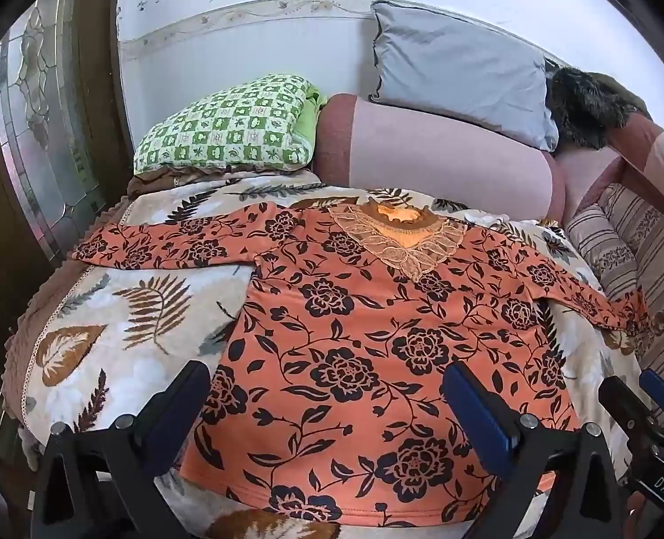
How far off is the leaf-print blanket at x=118, y=334 from whoever took this picture? Roughly is fine. about 29 cm
Let me know the depth of the point at x=415, y=359. Roughly is fine. about 31 cm
How far is the point at x=256, y=349 from where the picture was taken? Roughly is fine. about 30 cm
How far would I have to move to get from the point at x=469, y=450 to the leaf-print blanket at x=118, y=334 in a straight line? Roughly is fine. about 47 cm
So how far is the point at x=456, y=433 from the point at x=252, y=472? Roughly is fine. about 22 cm
Does the point at x=469, y=450 fall at a range of less than 38 cm from the camera? (yes/no) yes
how far between the point at x=415, y=359 and the point at x=256, y=349
Roughly is fine. about 19 cm
What distance separates the point at x=252, y=472 from the camera? Roughly is fine. about 20 cm
